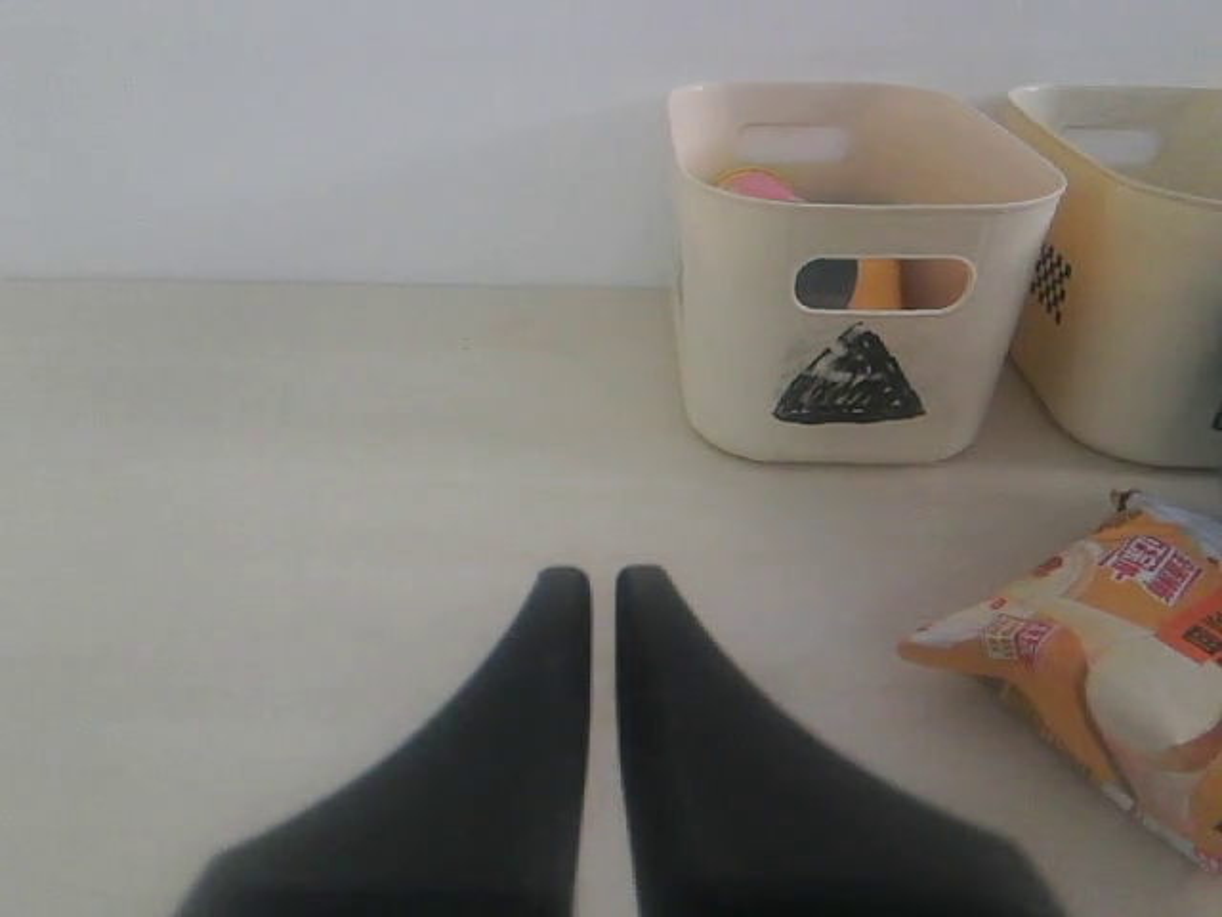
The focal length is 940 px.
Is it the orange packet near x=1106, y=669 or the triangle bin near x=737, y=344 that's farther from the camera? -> That would be the triangle bin.
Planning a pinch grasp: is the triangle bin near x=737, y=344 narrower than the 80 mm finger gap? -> no
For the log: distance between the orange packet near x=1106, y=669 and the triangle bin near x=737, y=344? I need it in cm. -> Roughly 21 cm in a straight line.
